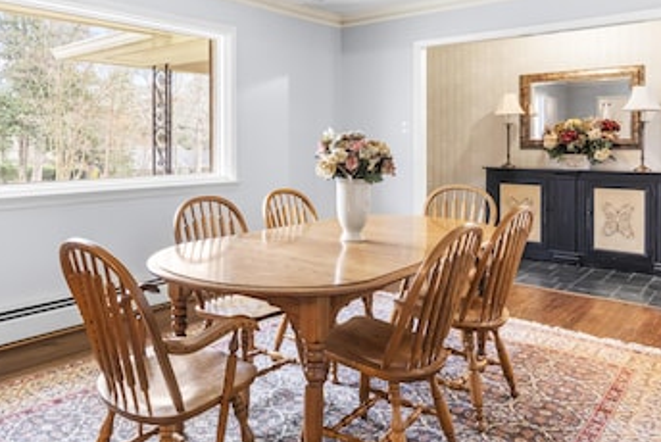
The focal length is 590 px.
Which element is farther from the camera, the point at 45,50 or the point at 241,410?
the point at 45,50

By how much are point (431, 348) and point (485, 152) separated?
4773 mm

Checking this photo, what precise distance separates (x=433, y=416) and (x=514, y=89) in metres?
4.45

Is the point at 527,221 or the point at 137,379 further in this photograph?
the point at 527,221

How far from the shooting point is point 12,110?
328cm

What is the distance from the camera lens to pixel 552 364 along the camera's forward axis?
344 cm

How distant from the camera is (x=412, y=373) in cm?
212

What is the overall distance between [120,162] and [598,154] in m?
4.33

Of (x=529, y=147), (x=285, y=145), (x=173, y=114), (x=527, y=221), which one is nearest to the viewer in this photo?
(x=527, y=221)

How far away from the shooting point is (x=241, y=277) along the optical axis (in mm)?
2030

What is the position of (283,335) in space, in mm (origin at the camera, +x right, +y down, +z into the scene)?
(-274, 611, 3302)

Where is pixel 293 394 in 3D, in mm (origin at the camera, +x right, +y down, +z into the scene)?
(-191, 790, 2842)

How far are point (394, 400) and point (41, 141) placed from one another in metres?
2.66

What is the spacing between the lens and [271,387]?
2915mm

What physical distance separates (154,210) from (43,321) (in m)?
1.07

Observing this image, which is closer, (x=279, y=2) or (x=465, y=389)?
(x=465, y=389)

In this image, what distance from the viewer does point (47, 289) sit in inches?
137

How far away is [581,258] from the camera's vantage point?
19.8 ft

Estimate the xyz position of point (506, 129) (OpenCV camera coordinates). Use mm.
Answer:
(1809, -991, 6476)

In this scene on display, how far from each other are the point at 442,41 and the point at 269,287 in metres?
3.87

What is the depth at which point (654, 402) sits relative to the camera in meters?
3.03

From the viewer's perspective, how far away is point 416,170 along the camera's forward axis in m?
5.47

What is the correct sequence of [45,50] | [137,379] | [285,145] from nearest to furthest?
1. [137,379]
2. [45,50]
3. [285,145]
